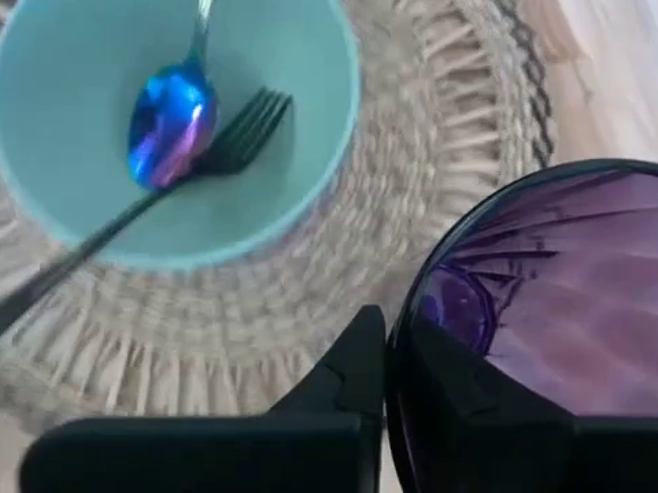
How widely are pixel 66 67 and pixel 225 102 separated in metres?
0.074

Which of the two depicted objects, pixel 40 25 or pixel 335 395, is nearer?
pixel 335 395

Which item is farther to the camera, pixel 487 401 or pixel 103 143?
pixel 103 143

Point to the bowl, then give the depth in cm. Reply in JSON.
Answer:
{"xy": [88, 82], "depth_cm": 22.2}

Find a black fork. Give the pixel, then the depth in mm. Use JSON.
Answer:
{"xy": [204, 156], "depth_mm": 229}

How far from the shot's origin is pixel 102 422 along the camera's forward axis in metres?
0.035

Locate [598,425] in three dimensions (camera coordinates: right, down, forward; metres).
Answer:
(0.021, 0.014, 0.034)

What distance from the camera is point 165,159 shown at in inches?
8.66

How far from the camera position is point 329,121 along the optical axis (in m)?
0.195

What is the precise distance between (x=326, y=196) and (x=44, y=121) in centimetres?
14.0

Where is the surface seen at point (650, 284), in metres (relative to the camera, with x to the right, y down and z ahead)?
(0.093, 0.011, 0.123)

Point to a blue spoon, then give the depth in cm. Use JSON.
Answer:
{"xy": [173, 123], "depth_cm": 21.7}

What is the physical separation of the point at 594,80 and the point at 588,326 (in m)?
0.195

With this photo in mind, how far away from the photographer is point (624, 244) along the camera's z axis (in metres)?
0.124

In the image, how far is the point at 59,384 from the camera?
24.5cm

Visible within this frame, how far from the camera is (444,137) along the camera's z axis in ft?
0.836

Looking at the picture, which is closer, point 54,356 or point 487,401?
point 487,401

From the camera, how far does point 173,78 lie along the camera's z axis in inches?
8.70

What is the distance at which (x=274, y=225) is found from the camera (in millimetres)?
176

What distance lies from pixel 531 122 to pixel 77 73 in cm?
24.2
